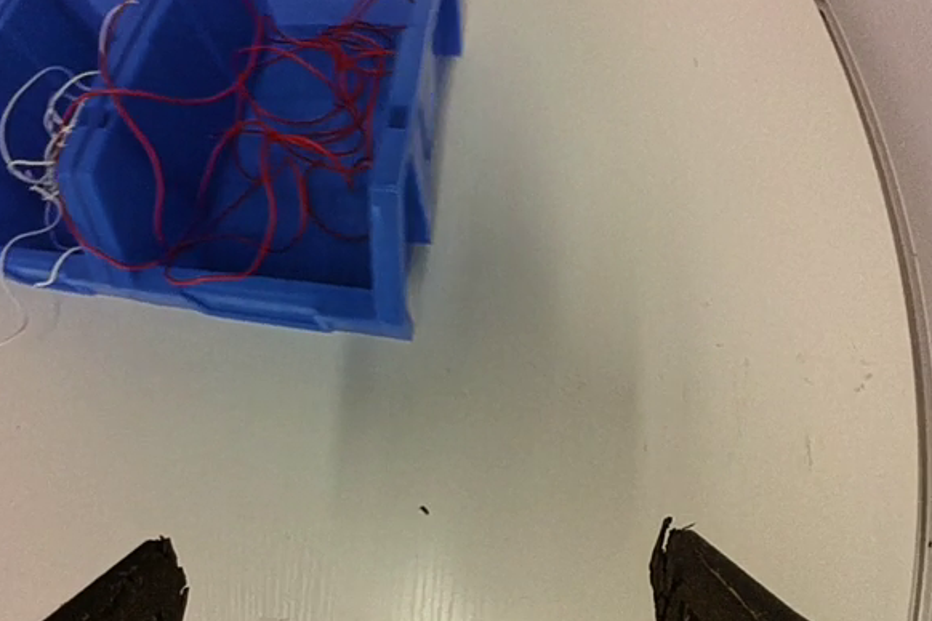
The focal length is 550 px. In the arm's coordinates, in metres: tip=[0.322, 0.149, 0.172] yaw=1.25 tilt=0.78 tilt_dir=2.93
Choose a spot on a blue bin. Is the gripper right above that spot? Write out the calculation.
Blue bin: at (26, 13)
Spot straight below the gripper: (455, 511)
Gap right in the picture ≈ -0.284 m
Gap up in the picture ≈ 0.305 m
Picture right, in the arm's axes = (cos(yaw), sin(yaw)) = (cos(1.25), sin(1.25)) = (0.315, 0.949)
Picture up, in the arm's axes = (-sin(yaw), cos(yaw)) = (-0.949, 0.315)
Move = gap right × picture right + gap up × picture up = -0.284 × (0.315, 0.949) + 0.305 × (-0.949, 0.315) = (-0.379, -0.173) m
New position = tip + move = (0.322, 0.149) + (-0.379, -0.173) = (-0.057, -0.024) m
Distance to move = √((-0.379)² + (-0.173)²) = 0.417 m
Lined up (within 0.02 m)? 0.417 ≥ 0.02, so no
